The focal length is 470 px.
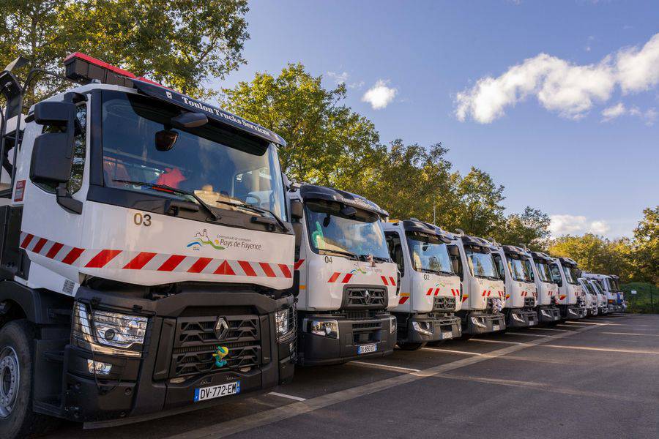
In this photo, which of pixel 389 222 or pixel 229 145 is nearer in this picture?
pixel 229 145

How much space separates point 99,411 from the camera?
3375 mm

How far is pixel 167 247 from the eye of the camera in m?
3.79

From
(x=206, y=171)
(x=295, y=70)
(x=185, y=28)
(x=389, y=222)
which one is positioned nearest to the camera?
(x=206, y=171)

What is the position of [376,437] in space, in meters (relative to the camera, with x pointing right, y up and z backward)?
(0.45, -2.08, -4.50)

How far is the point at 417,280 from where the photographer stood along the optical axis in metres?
8.99

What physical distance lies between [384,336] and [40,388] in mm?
4627

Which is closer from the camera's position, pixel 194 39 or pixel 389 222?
pixel 389 222

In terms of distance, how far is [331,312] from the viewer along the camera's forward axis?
6.65m

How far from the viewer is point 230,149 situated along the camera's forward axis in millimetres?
4691

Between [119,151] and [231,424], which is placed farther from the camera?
[231,424]

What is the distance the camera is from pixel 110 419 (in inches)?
137

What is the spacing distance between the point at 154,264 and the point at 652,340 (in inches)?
600

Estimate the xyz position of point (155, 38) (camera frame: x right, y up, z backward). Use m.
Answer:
(-4.99, 5.20, -13.59)

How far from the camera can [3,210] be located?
15.7 ft

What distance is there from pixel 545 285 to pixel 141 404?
15494mm

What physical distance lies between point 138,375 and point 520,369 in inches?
277

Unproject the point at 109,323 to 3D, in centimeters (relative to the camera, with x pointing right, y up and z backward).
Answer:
(-161, -76, -347)

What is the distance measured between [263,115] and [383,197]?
7001 mm

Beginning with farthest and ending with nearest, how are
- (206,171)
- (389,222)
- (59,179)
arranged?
(389,222)
(206,171)
(59,179)

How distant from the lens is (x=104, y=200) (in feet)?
11.7

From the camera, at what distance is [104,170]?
3732 millimetres

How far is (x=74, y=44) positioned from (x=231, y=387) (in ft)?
40.6
